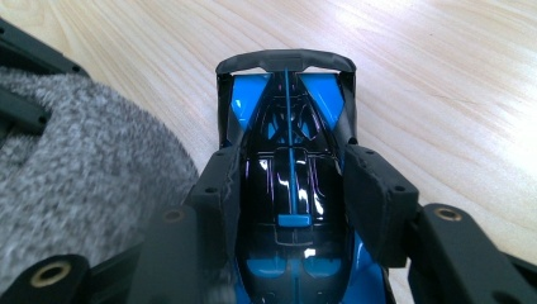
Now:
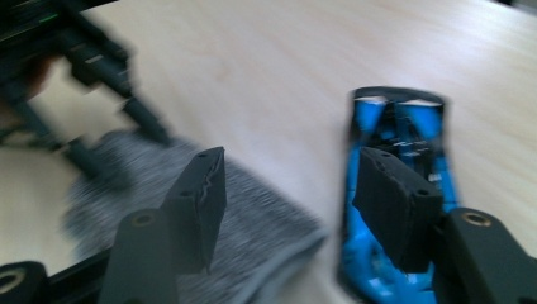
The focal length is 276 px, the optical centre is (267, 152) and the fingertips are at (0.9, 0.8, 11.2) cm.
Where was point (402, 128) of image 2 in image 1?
[294, 114]
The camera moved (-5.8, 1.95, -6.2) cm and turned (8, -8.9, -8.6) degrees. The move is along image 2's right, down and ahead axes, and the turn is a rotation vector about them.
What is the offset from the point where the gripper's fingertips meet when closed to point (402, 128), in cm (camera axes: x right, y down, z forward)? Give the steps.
Match in image 1: (294, 114)
Lens distortion: small
With the camera's turn undone = (294, 114) rotated by (-8, 8.9, 8.6) degrees = (340, 160)
Disparity in x = 340 − 402 = -62 px
Pixels from centre = 340 − 267 = 73 px
Depth = (focal length × move right − pixels from centre × move ahead) / disparity = (276 × (-5.8) − 73 × (-6.2)) / (-62) = (-1600.8 − (-452.6)) / (-62) = -1148.2 / (-62) = 18.5 cm
Right of the camera = (x − centre x) × depth / focal length = (402 − 267) × 18.5 / 276 = 9.0 cm
Down from the camera = (y − centre y) × depth / focal length = (128 − 152) × 18.5 / 276 = -1.6 cm
Offset = (right, down, depth) − fingertips = (9.0, -1.6, 18.5) − (0.9, 0.8, 11.2) = (8.1, -2.4, 7.3) cm
Is that point where the fingertips would close? no
